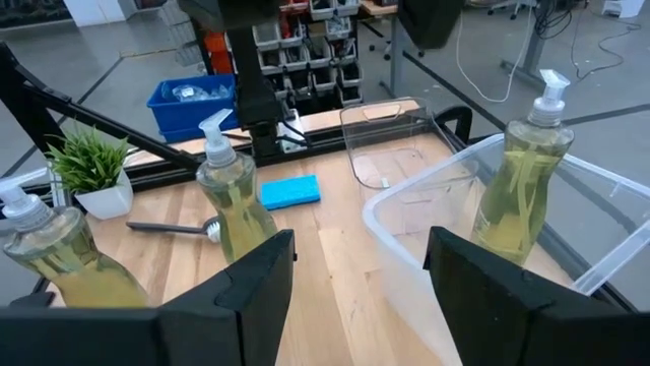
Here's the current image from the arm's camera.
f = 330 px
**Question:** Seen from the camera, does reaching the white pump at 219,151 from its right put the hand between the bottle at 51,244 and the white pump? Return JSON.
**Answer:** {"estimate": "no"}

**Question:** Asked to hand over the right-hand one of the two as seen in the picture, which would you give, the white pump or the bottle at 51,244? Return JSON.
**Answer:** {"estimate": "the white pump"}

